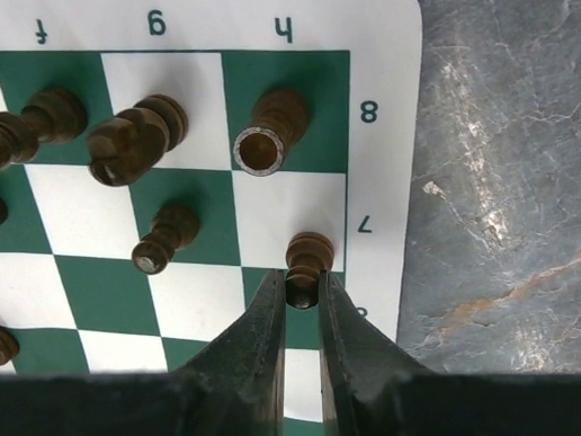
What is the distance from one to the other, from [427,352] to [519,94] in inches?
3.88

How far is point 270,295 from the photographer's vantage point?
0.12 metres

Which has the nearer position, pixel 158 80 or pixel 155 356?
pixel 158 80

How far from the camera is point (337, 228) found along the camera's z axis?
161 mm

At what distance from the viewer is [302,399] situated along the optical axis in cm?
20.0

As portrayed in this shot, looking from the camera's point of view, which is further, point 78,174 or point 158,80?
point 78,174

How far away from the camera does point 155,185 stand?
165 millimetres

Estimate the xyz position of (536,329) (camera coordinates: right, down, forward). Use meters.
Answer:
(0.087, 0.040, 0.168)

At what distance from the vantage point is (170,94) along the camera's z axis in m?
0.15

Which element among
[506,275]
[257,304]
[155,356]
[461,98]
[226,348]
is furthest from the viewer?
[155,356]

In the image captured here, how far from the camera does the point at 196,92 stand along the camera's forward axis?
14.8cm

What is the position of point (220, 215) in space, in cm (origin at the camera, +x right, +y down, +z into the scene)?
(-2.4, -0.1, 16.6)

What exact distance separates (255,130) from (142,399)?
0.299ft

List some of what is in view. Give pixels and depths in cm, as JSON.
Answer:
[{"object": "board", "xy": [386, 23], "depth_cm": 13.0}, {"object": "dark pawn", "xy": [307, 257], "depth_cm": 15.8}]

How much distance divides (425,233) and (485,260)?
0.074ft

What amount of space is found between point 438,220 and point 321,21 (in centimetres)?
7.0

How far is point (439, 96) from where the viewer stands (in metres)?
0.14

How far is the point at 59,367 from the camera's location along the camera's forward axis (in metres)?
0.22
